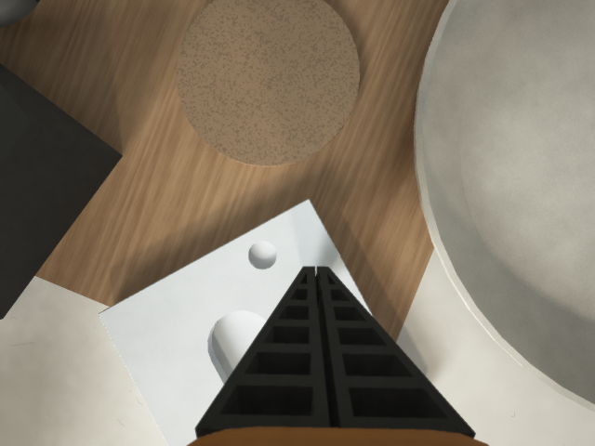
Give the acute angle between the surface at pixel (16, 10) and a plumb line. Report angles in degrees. 7 degrees
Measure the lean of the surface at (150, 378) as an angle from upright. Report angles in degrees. 90 degrees
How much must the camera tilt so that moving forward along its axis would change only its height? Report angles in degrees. 1 degree
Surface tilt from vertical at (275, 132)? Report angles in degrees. 90 degrees
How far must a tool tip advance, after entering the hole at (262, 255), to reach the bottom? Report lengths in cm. 0.3 centimetres
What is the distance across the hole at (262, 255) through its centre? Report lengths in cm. 1.5 centimetres
